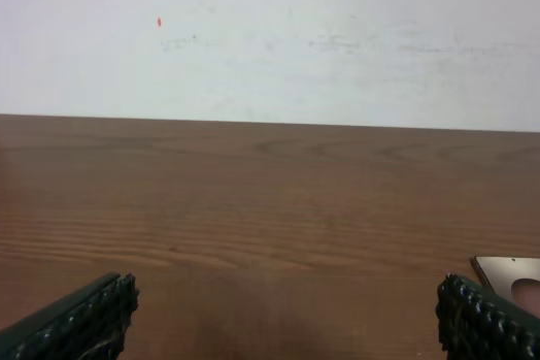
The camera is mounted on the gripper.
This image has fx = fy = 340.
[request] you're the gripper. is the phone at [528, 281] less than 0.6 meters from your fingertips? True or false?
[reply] True
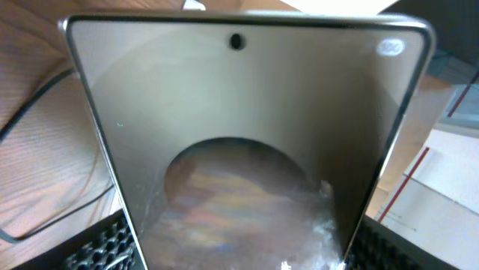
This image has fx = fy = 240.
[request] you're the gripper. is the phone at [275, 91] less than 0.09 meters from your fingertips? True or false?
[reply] True
